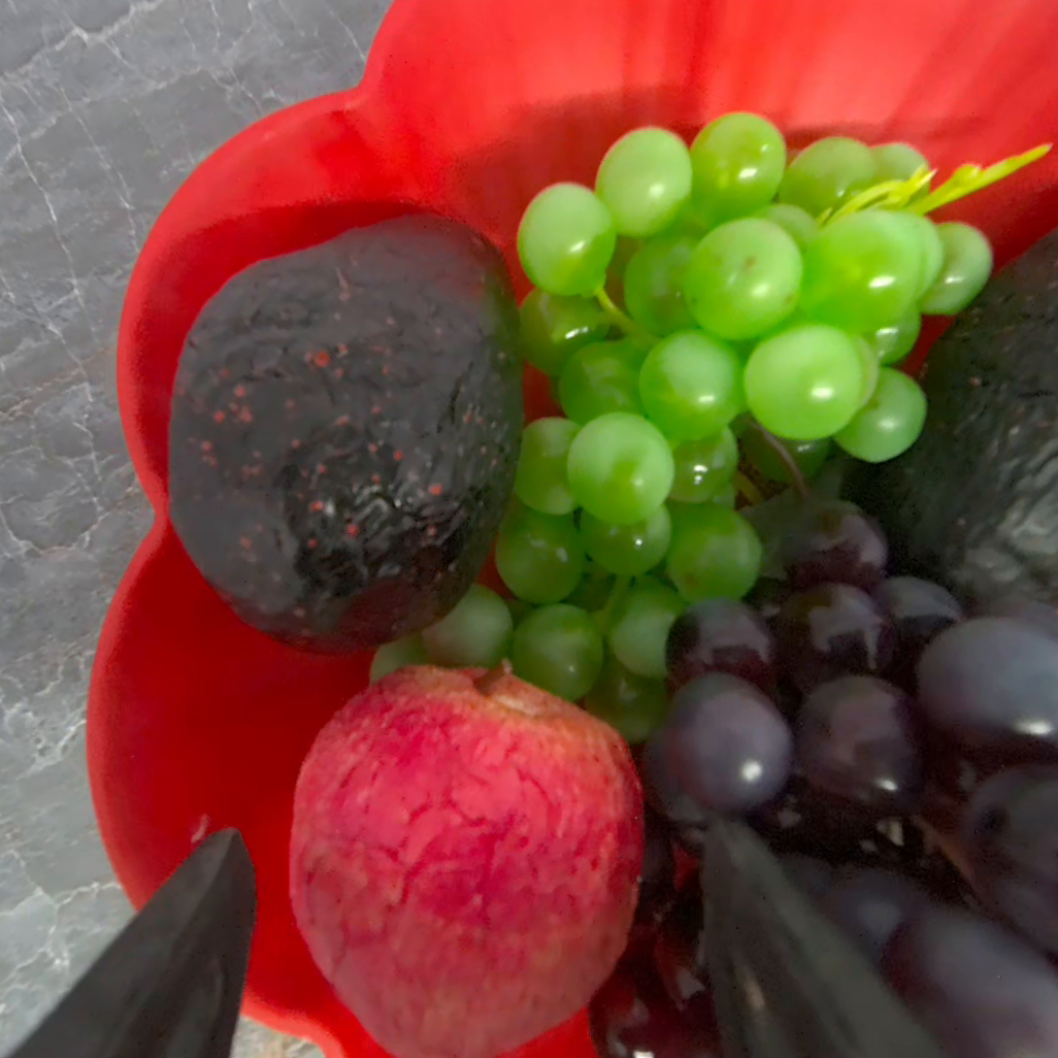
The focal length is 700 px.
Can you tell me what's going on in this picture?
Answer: Two dark gripper fingers reach toward a red bowl on a gray, veined surface, holding green and dark purple grapes, a pinkish-red fruit and dark, bumpy avocado-like fruits.
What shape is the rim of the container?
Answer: Its rim is scalloped, with rounded lobes a bit like flower petals.
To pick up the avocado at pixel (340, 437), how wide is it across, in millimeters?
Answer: 53 millimeters
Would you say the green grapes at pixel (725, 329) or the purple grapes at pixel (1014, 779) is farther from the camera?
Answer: The green grapes
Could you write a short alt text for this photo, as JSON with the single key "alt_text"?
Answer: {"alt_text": "Gripper fingers above a red bowl of grapes and other fruit on a gray marbled surface"}
